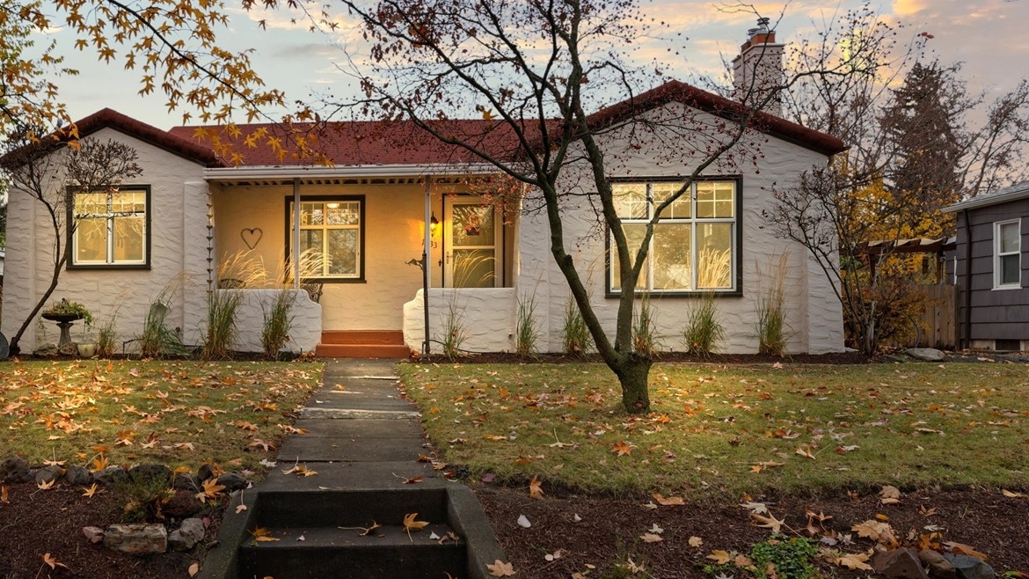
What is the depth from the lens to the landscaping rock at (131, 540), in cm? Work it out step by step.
Edge pixels: (104, 538), (167, 538)
Real span parallel to the image plane ≈ 31.5 cm
Apparent span = 167 − 104 = 63 px
Focal length ≈ 770 px
Depth = focal length × real span ÷ apparent span = 770 × 31.5 ÷ 63 = 385.0 cm
